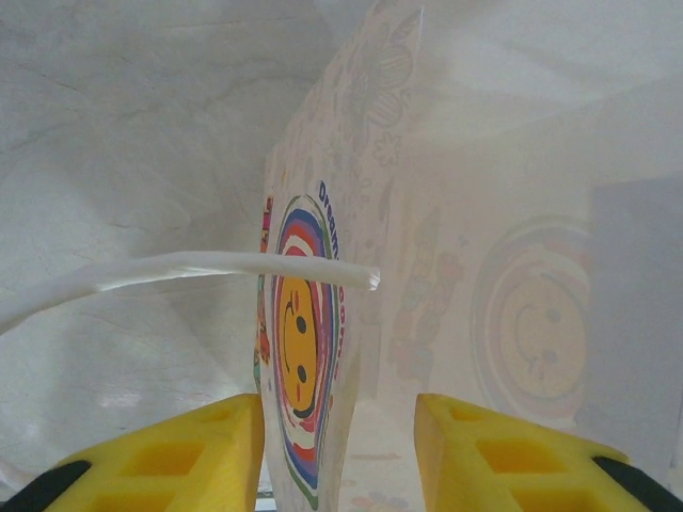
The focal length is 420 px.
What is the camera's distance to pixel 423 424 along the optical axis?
0.085m

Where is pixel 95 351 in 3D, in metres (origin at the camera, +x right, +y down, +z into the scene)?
(-0.182, 0.071, 0.315)

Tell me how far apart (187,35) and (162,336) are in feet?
0.765

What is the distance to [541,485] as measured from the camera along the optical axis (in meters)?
0.058

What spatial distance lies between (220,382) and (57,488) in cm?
30.0

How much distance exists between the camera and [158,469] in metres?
0.070

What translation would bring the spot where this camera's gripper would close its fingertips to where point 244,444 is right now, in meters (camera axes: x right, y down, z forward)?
(-0.017, -0.001, -0.016)

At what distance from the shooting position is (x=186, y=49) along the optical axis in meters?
0.318

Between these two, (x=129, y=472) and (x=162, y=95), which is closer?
(x=129, y=472)

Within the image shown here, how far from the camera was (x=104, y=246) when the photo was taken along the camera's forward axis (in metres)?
0.312

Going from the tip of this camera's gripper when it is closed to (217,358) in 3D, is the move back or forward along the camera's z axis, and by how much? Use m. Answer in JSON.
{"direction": "forward", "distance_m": 0.248}

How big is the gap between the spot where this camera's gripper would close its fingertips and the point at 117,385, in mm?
291

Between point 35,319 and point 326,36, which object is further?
point 326,36

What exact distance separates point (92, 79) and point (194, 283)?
167 millimetres

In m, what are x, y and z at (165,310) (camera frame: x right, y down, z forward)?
(-0.133, 0.042, 0.327)

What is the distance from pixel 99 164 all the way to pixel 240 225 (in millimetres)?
111

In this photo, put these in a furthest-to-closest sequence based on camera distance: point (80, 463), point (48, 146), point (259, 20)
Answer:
point (259, 20) → point (48, 146) → point (80, 463)

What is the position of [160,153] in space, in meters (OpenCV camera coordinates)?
(-0.134, -0.080, 0.318)

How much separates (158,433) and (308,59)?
13.20 inches

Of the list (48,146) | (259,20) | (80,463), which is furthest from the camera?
(259,20)

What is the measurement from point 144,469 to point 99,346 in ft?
0.953

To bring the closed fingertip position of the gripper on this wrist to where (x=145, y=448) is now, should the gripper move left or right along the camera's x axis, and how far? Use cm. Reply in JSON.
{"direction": "left", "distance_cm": 3.2}

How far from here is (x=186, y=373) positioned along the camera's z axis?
0.335 m

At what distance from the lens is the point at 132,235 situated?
12.48 inches

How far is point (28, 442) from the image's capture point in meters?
0.306

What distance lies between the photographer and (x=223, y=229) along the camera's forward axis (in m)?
0.336
